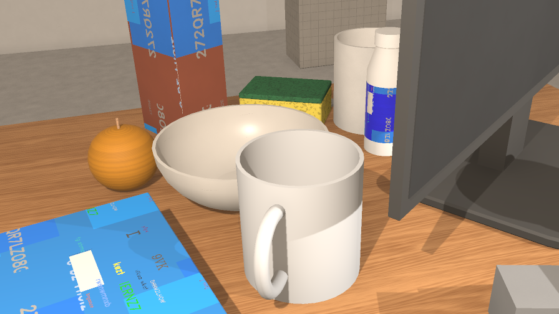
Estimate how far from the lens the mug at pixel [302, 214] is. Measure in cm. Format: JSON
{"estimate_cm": 35.3}
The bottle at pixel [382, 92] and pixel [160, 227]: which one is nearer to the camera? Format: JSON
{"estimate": "pixel [160, 227]"}
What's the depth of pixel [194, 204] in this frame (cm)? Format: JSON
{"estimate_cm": 50.9}
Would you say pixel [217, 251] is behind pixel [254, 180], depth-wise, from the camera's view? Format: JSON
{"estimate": true}
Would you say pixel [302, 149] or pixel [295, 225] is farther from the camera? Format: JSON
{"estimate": "pixel [302, 149]"}
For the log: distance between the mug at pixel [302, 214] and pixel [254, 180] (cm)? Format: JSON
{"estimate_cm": 3.7}
